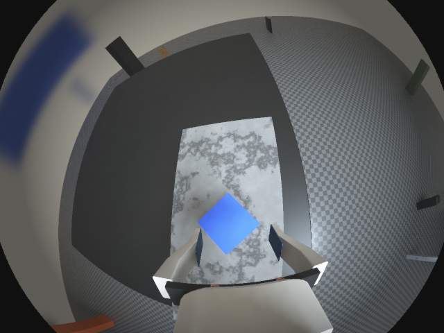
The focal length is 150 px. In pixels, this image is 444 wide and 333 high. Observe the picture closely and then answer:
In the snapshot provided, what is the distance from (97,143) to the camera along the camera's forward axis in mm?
564

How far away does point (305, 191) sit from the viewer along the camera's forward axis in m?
0.254

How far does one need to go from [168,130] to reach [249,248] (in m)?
0.379

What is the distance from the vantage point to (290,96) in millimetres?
1144

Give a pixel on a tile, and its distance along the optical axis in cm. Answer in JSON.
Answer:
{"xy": [228, 223], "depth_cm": 26.7}

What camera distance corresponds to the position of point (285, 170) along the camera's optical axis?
28.1 centimetres

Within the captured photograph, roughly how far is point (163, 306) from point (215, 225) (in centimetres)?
131.1

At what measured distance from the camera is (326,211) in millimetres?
765

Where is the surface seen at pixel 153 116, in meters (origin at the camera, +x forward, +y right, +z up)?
(0.465, -0.249, 0.179)

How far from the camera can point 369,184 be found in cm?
69.7

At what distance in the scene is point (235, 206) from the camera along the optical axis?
275 mm

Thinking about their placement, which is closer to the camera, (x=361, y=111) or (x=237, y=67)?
(x=237, y=67)

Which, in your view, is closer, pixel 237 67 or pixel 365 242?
pixel 237 67

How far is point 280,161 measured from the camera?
29.0 cm

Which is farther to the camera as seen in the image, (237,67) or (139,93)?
(139,93)

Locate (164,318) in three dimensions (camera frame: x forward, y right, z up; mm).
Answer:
(716, -514, -1368)

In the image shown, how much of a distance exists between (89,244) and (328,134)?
64.14 inches

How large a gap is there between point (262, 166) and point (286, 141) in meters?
0.082
